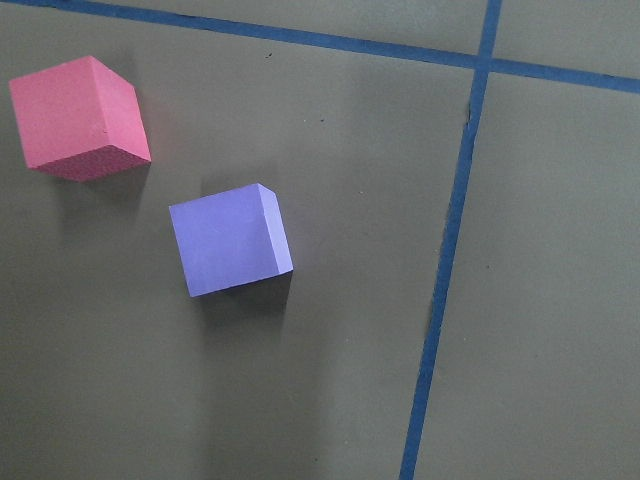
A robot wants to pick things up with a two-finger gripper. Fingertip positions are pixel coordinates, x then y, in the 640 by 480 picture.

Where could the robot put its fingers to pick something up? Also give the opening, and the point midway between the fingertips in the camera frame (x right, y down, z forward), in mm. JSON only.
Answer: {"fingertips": [[176, 257], [297, 225]], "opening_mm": 88, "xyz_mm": [-58, 2, 318]}

